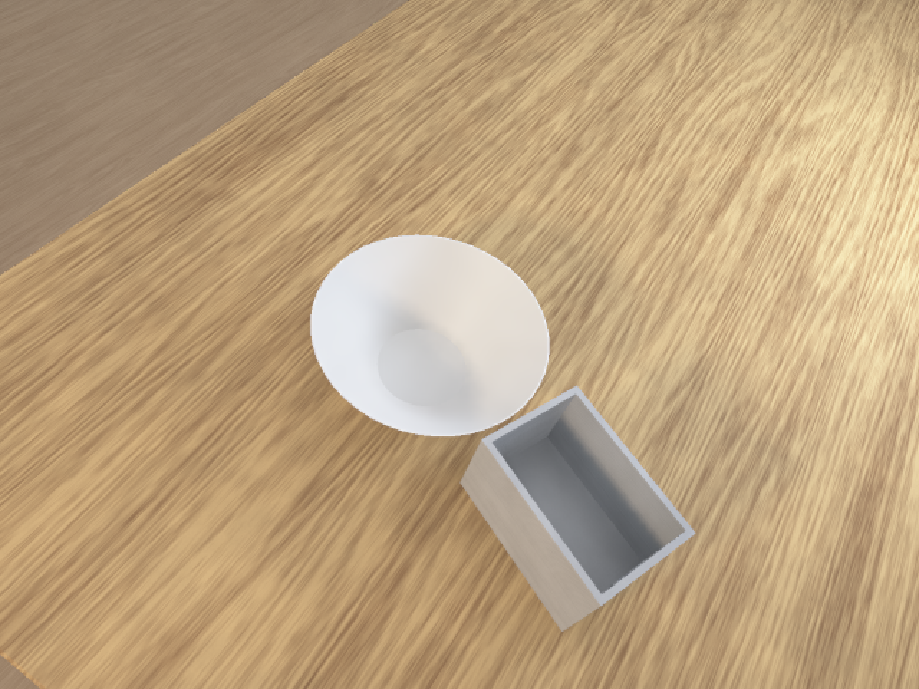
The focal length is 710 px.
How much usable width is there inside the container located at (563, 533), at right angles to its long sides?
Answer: Approximately 6.9 cm
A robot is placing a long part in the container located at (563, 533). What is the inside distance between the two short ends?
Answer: Approximately 10.6 cm
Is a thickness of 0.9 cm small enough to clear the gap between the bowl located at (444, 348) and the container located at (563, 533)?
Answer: Nope
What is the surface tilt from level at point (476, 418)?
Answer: Approximately 49°
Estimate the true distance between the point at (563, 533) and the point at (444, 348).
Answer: Approximately 16.0 cm
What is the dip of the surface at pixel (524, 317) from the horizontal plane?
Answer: Approximately 50°
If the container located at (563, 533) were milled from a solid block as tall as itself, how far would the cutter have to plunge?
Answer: Approximately 6.5 cm
